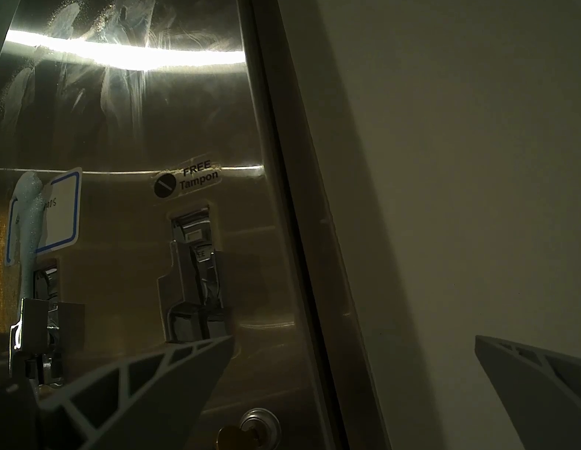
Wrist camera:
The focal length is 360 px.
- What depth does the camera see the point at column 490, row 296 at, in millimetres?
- Somewhere near 206 mm.
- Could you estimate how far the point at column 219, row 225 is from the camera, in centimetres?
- About 21.4 cm.
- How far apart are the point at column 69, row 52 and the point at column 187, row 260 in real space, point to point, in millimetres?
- Looks like 257 mm.
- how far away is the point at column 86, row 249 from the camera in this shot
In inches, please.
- That's 9.6 in.
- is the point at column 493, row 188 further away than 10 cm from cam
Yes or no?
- yes
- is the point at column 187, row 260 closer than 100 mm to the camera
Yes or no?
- no
